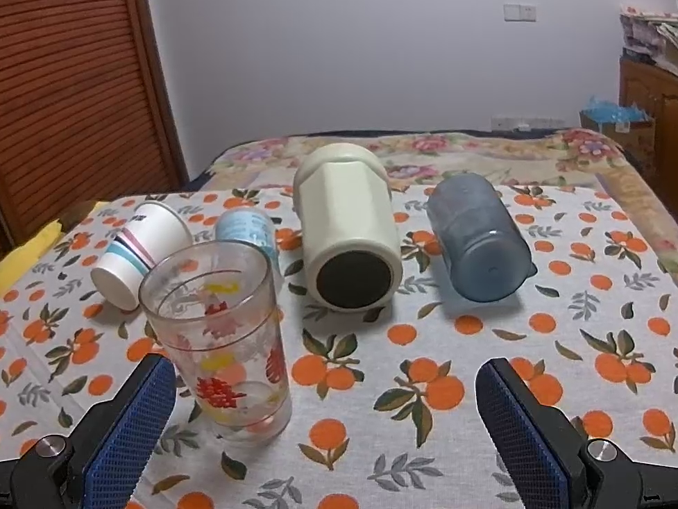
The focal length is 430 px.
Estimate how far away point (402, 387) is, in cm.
25.0
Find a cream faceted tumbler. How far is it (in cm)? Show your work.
Location: (343, 194)
Endpoints: (302, 234), (394, 220)
Span in pixels = √((394 - 302)² + (234 - 220)²) = 93 px
Physical span ≈ 6.8 cm
Distance = focal length · physical span / span in pixels = 430 · 6.8 / 93 = 31.4 cm
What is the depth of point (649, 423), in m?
0.18
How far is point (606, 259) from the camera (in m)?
0.33
